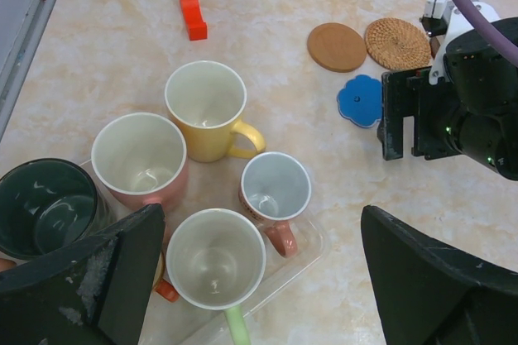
[request] Which direction, right or left as seen in the image, should the pink handle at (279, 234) be nudged to get it closer to the pink cup at (138, 151)?
[reply] left
[request] If the photo were flipped upside down, which of the pink handle or the yellow cup at (206, 90) would end up nearer the bottom edge?
[reply] the yellow cup
[request] If the pink cup at (138, 151) slid a bit rightward in the camera's view, would the room between it and the gripper become larger or smaller?
[reply] smaller
[request] To set a sponge in the opposite half of the image from the blue scalloped coaster at (360, 94), should the robot put it in the left or right half?
[reply] left
[request] After a quarter turn clockwise of the image, which of the pink cup at (138, 151) or the pink handle lies closer to the left edge?
[reply] the pink handle
